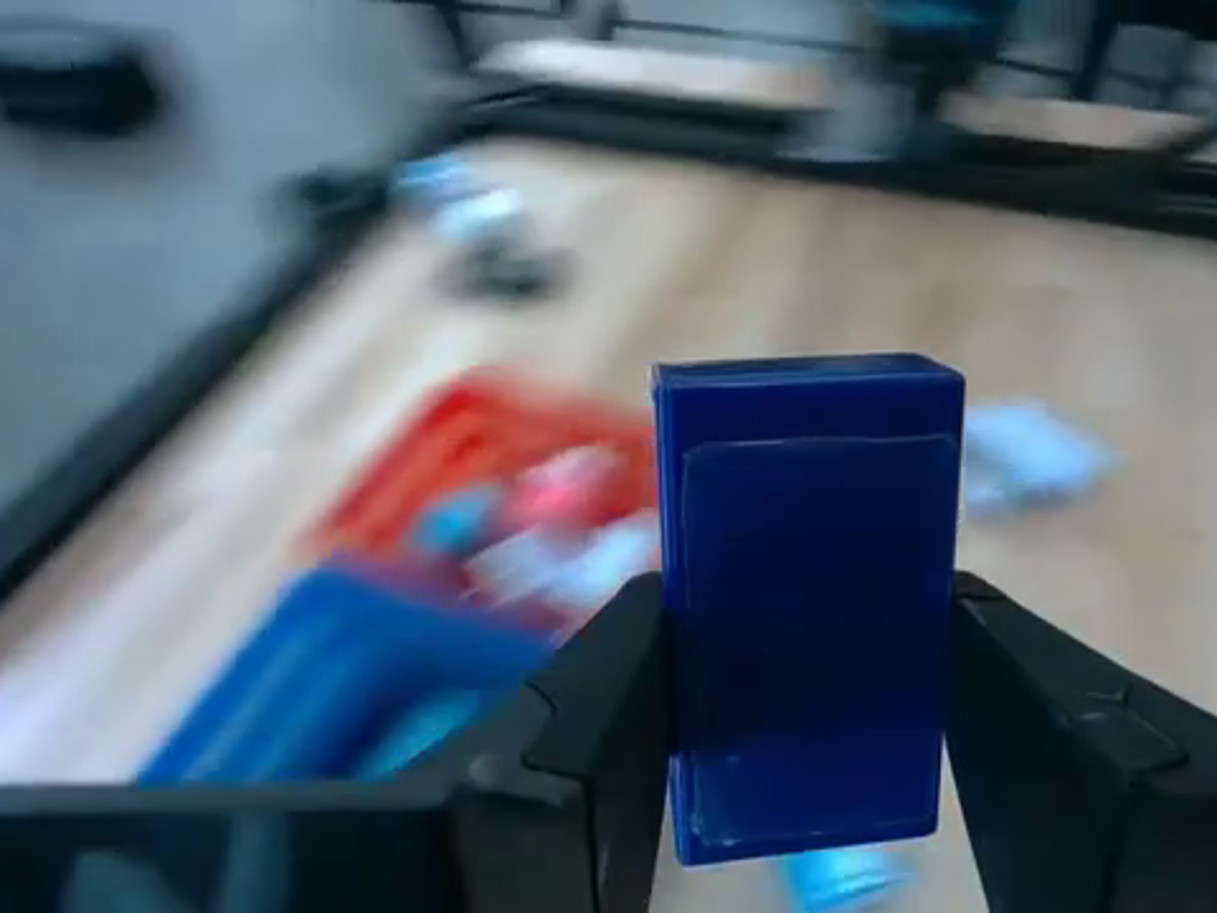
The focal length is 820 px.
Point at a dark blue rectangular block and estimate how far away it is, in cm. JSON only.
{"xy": [804, 442], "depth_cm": 9.0}
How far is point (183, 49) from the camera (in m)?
2.69
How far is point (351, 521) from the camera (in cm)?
36.7
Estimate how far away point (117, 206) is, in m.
2.13
